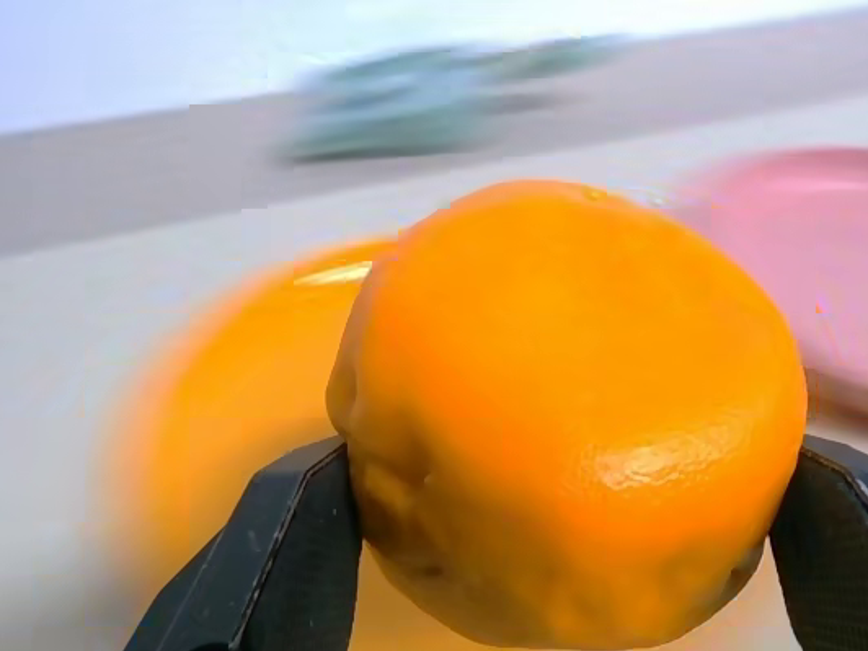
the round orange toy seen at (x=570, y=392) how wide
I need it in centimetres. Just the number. 6
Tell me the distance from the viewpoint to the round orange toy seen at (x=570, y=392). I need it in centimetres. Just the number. 7
